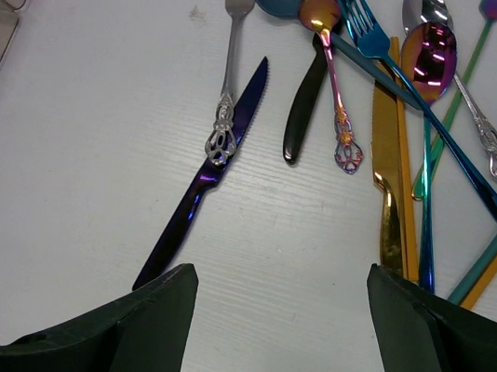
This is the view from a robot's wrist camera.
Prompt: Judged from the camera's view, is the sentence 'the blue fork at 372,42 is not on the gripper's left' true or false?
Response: True

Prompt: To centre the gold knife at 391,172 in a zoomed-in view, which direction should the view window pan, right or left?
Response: Right

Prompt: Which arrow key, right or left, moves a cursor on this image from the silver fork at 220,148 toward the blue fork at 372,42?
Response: Right

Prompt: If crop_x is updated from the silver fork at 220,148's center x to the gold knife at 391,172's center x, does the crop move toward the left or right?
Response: Right

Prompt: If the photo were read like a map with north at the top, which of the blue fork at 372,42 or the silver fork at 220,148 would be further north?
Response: The blue fork

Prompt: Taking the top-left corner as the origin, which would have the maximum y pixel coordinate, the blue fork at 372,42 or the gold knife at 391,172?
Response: The gold knife

